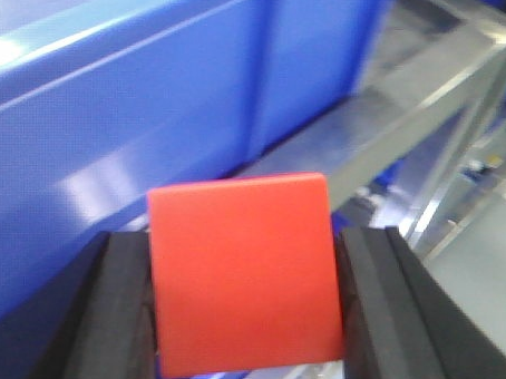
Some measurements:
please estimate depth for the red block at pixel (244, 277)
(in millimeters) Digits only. 103
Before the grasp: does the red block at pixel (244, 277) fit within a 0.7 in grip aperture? No
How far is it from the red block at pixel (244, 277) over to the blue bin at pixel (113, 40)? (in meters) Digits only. 0.113
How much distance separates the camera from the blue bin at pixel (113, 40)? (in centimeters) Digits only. 18.9
